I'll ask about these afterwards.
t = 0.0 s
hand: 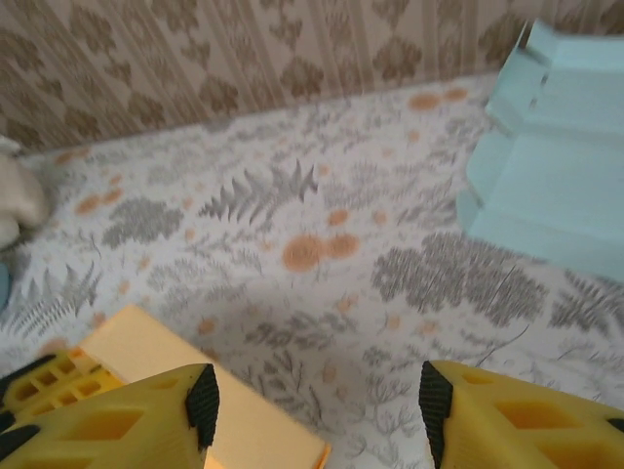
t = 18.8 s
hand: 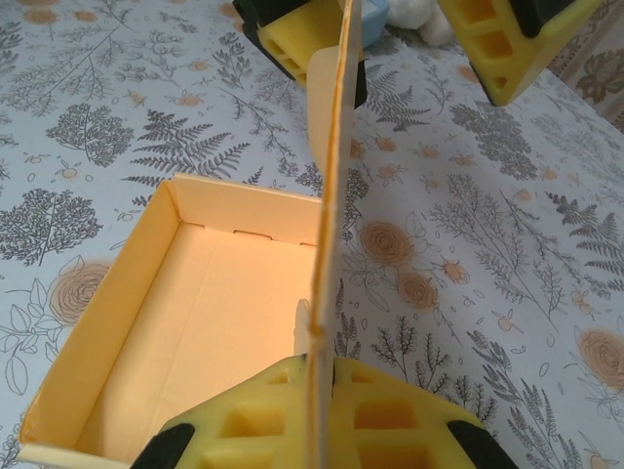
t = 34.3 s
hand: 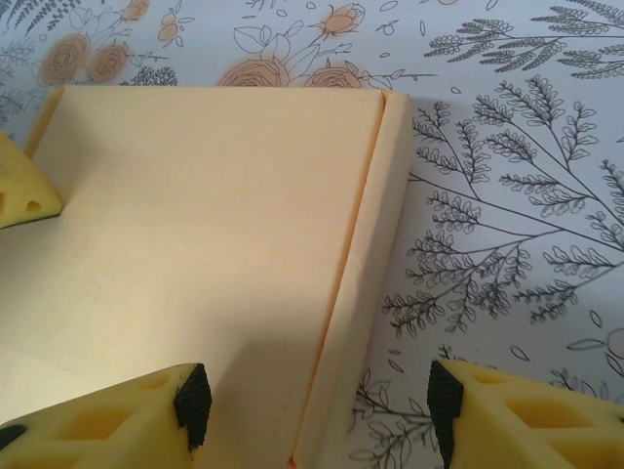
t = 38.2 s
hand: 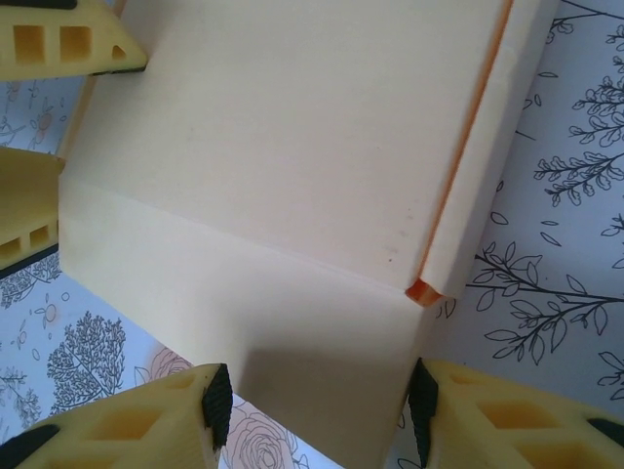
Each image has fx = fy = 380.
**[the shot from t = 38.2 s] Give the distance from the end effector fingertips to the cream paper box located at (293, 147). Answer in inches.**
2.4 in.

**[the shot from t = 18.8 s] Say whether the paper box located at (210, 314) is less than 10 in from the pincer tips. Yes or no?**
Yes.

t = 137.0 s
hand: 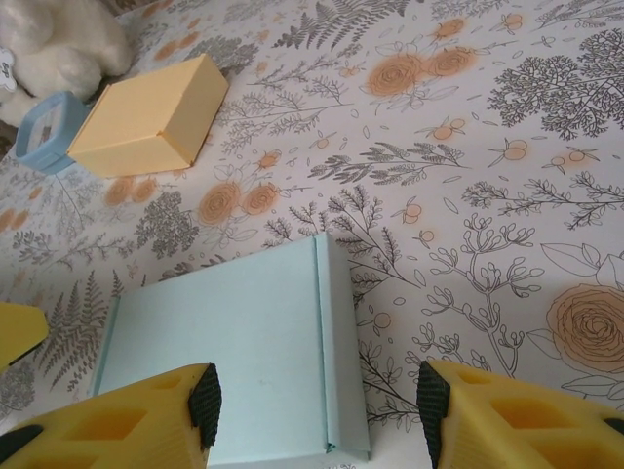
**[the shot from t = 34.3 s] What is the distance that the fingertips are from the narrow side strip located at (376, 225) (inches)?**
1.6 in.

